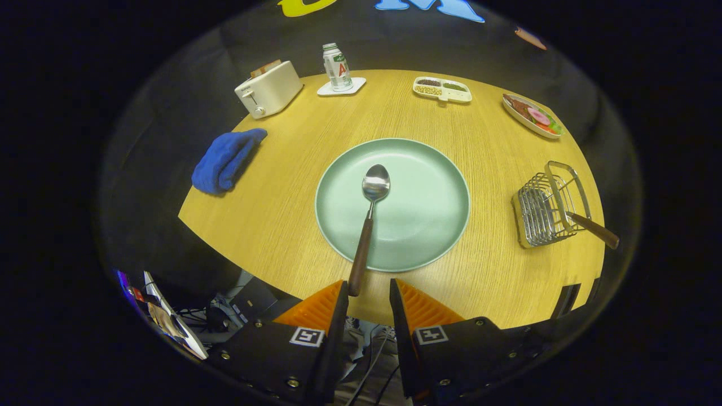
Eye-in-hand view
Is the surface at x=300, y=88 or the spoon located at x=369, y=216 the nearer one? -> The spoon located at x=369, y=216.
